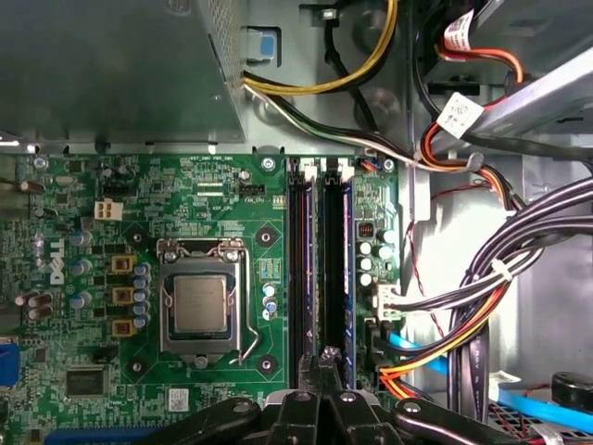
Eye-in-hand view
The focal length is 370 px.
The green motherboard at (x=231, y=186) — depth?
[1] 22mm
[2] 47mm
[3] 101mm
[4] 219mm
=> 4
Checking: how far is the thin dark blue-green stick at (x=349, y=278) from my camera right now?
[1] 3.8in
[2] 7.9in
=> 2
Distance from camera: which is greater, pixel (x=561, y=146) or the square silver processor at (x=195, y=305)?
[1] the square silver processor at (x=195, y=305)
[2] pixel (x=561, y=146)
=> 1
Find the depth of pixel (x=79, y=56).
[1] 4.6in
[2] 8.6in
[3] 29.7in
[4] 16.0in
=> 1
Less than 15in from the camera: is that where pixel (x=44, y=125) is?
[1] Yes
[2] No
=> 1
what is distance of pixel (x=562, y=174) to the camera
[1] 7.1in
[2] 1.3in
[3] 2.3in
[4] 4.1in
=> 1
